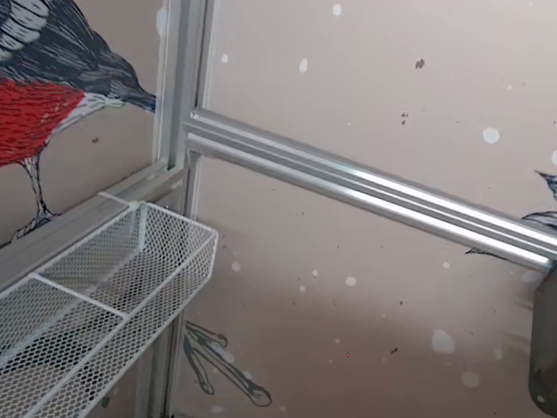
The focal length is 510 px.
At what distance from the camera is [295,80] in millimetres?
543

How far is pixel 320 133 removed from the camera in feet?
1.820

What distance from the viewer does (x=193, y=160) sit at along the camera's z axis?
60.7 cm

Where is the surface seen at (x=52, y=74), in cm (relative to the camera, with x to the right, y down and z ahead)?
(-16.4, -9.3, 41.9)

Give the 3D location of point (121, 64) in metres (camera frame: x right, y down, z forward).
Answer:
(-0.135, -0.120, 0.492)

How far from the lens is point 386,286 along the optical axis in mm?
603

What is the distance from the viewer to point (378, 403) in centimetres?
66.6

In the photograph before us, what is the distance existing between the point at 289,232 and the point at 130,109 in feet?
0.702

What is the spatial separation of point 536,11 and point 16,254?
475 millimetres

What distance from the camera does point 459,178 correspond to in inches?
20.72

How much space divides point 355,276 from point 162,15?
0.332 metres

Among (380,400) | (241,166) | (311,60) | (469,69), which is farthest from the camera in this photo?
(380,400)

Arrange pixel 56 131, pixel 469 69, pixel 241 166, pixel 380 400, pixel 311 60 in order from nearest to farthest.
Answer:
pixel 56 131 → pixel 469 69 → pixel 311 60 → pixel 241 166 → pixel 380 400

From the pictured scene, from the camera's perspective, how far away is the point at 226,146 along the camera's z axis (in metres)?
0.576

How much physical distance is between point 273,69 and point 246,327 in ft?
1.045

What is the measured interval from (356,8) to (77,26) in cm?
24.5

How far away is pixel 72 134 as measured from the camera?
0.462 metres

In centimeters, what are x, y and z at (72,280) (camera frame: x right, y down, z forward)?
(-15.3, 5.3, 42.0)

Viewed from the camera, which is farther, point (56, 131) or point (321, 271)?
point (321, 271)

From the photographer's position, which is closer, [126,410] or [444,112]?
[444,112]

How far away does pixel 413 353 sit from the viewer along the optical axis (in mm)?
624

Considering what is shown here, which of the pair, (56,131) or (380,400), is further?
(380,400)

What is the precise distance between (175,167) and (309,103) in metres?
0.162
